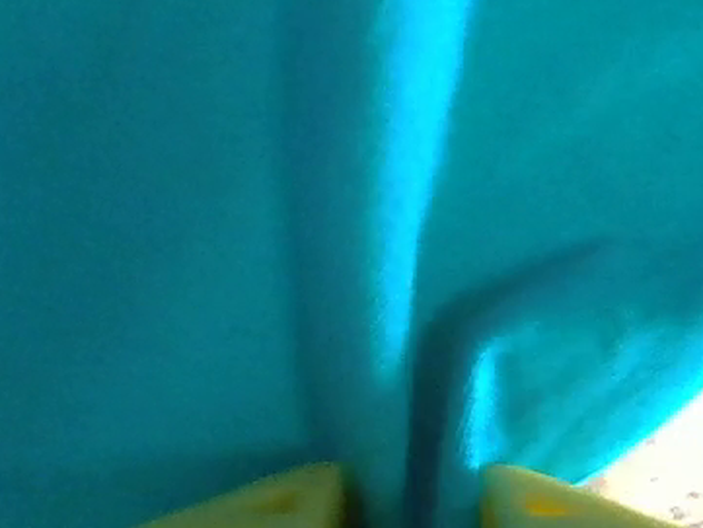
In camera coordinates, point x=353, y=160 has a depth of 9.4 cm.
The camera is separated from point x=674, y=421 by 9.5 cm.
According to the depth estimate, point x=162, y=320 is 9.6 cm from the camera.
